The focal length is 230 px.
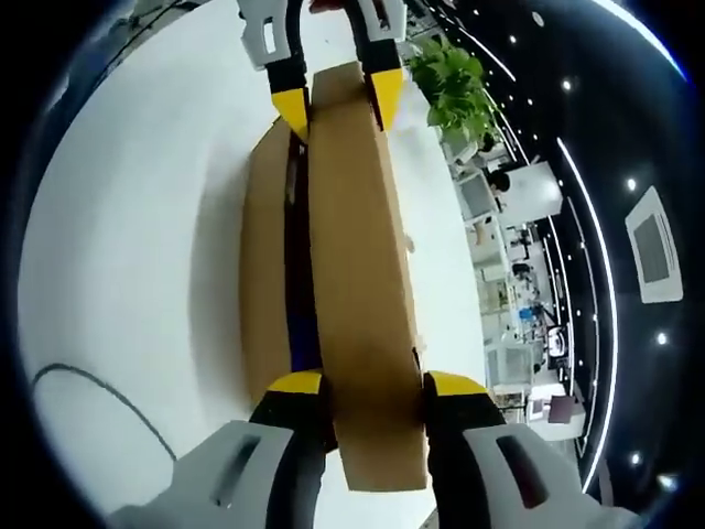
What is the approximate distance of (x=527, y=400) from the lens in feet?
7.852

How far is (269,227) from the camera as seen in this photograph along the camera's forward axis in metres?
0.163

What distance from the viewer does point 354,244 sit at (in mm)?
105

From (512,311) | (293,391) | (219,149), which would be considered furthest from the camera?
(512,311)

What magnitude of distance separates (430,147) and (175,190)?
0.961 metres

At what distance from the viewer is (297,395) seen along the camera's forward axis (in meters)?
0.079

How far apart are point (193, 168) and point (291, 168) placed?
0.115 meters

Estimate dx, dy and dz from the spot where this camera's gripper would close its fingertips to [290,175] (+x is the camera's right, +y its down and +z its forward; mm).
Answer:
(-69, -124, 27)

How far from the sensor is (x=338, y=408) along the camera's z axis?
0.092 metres

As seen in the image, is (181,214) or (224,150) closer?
(181,214)

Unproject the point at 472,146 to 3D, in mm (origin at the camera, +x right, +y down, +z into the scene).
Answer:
(1160, -1375, 2160)

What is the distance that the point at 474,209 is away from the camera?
2.104m

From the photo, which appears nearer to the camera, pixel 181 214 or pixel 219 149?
pixel 181 214

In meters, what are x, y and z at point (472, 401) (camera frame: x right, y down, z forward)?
(0.039, 0.050, 0.071)

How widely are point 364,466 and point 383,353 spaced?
0.201 feet

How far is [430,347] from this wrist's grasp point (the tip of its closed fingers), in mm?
364

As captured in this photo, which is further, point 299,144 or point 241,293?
point 241,293

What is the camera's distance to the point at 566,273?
4164 millimetres

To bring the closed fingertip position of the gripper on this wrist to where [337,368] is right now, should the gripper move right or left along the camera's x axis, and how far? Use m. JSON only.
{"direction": "left", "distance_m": 0.025}

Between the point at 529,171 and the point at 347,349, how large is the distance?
6.206 metres

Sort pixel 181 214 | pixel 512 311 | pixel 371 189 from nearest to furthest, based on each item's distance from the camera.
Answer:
pixel 371 189, pixel 181 214, pixel 512 311

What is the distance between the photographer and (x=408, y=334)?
0.307ft

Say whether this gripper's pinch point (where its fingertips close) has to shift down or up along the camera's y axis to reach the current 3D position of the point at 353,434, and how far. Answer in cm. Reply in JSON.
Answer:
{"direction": "down", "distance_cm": 2.1}

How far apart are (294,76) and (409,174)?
1.702 feet

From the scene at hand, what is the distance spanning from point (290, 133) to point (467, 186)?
231.9 cm

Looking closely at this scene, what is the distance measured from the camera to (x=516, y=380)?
5.861 feet

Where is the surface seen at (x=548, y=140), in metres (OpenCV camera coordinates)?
(3.993, -2.851, 3.404)
